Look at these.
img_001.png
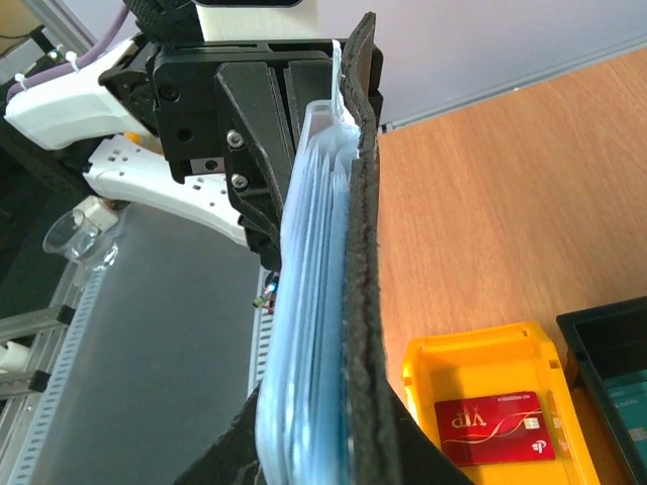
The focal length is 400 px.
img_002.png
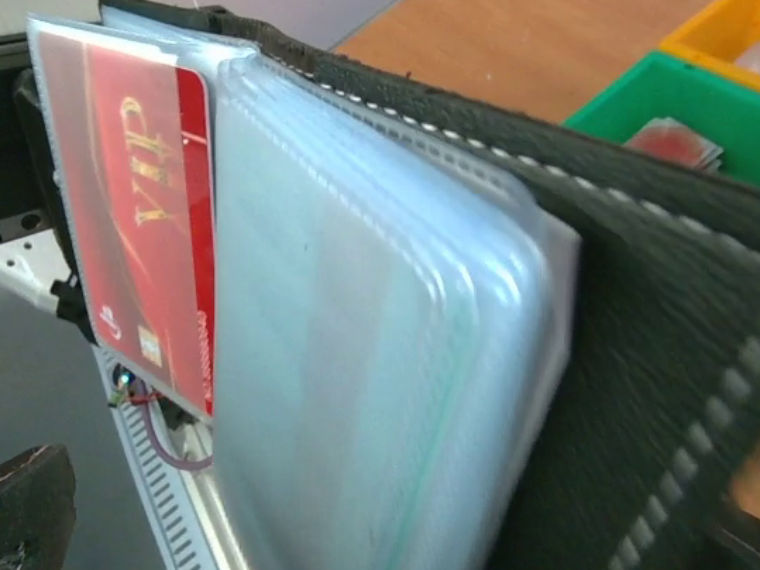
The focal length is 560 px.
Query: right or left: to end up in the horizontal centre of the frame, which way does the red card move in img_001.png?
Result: left
